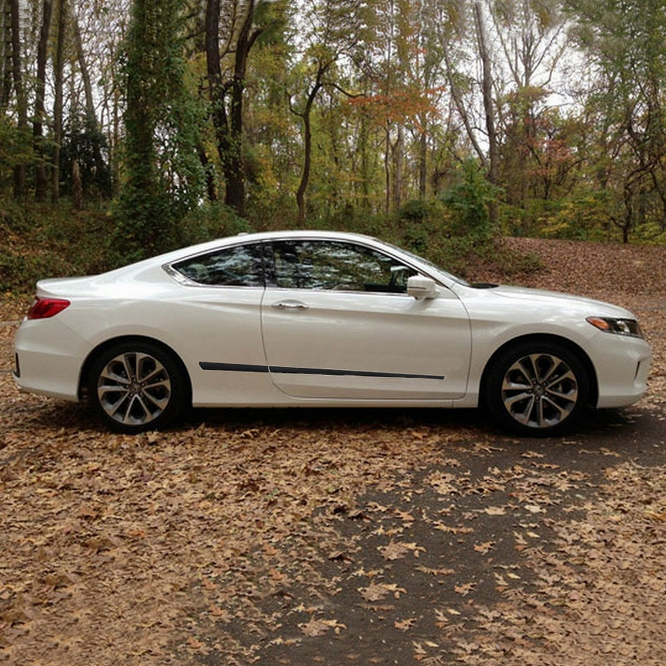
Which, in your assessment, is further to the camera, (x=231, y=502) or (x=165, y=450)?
(x=165, y=450)

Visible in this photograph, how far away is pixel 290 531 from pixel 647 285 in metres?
16.3

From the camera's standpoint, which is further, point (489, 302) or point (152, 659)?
point (489, 302)

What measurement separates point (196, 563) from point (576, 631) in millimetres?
1724

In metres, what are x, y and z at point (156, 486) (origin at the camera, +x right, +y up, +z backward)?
(-1.10, -0.96, -4.26)

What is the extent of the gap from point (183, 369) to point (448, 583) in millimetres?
2801

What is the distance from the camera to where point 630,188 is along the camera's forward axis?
23.8 metres

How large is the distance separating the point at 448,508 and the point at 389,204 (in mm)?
38246

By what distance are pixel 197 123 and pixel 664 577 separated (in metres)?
14.0

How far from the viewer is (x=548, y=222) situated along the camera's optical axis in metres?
27.1

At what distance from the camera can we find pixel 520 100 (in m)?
31.8

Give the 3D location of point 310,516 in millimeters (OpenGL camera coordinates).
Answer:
(-126, -1021, -3801)

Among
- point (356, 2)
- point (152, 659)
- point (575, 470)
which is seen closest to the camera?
point (152, 659)

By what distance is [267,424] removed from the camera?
18.1 ft

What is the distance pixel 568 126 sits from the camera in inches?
1226

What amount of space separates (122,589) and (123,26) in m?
20.9

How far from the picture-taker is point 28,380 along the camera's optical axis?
5266 mm

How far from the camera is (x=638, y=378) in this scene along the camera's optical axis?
5.14 meters

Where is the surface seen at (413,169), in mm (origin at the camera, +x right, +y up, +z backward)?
(5208, 10602, -44375)

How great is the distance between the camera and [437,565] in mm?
3244

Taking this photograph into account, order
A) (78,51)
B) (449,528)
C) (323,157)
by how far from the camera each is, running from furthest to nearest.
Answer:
(323,157) → (78,51) → (449,528)

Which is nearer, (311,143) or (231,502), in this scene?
(231,502)

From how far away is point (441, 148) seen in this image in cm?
3850
